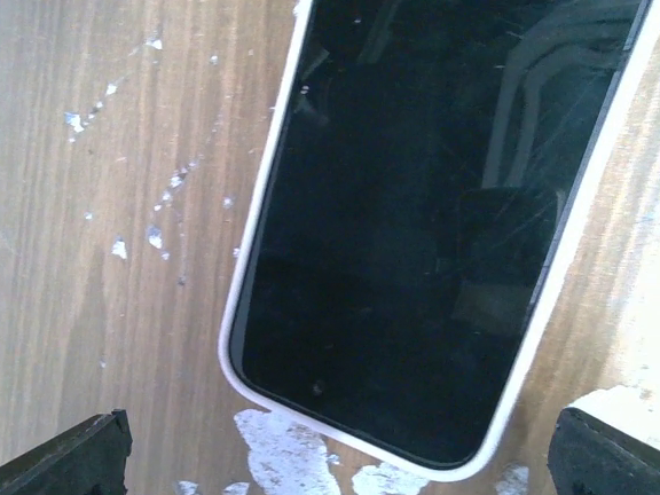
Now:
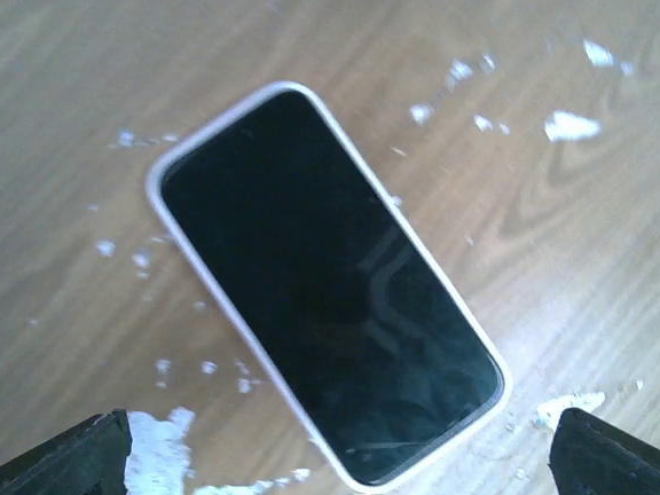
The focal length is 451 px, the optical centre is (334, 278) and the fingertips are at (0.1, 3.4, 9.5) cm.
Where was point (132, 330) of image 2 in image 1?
[187, 322]
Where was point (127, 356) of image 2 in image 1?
[199, 355]
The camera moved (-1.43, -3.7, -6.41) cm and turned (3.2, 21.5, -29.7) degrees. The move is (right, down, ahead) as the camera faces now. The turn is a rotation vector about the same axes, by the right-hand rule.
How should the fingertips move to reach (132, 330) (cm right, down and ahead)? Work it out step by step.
In image 1: (187, 322)
Lens distortion: small
Corrected for the turn = (187, 322) rotated by (-3.2, -21.5, 29.7) degrees = (-41, 212)
Shift in x = -41 − 132 = -173 px
Pixels from centre = -41 − 334 = -375 px
Depth = (focal length × move right − pixels from centre × move ahead) ÷ shift = (451 × (-1.43) − (-375) × (-6.41)) ÷ (-173) = (-644.93 − 2403.75) ÷ (-173) = -3048.68 ÷ (-173) = 17.6 cm
Right of the camera = (x − centre x) × depth ÷ focal length = (132 − 334) × 17.6 ÷ 451 = -7.9 cm
Down from the camera = (y − centre y) × depth ÷ focal length = (330 − 278) × 17.6 ÷ 451 = 2.0 cm
From the fingertips = (right, down, depth) − fingertips = (-7.9, 2.0, 17.6) − (0.1, 3.4, 9.5) = (-8.0, -1.4, 8.1) cm
Between the fingers? no
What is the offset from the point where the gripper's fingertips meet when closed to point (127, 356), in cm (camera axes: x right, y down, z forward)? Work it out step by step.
In image 1: (199, 355)
Lens distortion: small
Corrected for the turn = (199, 355) rotated by (-3.2, -21.5, 29.7) degrees = (-50, 255)
Shift in x = -50 − 127 = -177 px
Pixels from centre = -50 − 334 = -384 px
Depth = (focal length × move right − pixels from centre × move ahead) ÷ shift = (451 × (-1.43) − (-384) × (-6.41)) ÷ (-177) = (-644.93 − 2461.44) ÷ (-177) = -3106.37 ÷ (-177) = 17.6 cm
Right of the camera = (x − centre x) × depth ÷ focal length = (127 − 334) × 17.6 ÷ 451 = -8.1 cm
Down from the camera = (y − centre y) × depth ÷ focal length = (356 − 278) × 17.6 ÷ 451 = 3.0 cm
From the fingertips = (right, down, depth) − fingertips = (-8.1, 3.0, 17.6) − (0.1, 3.4, 9.5) = (-8.2, -0.4, 8.1) cm
Between the fingers? no
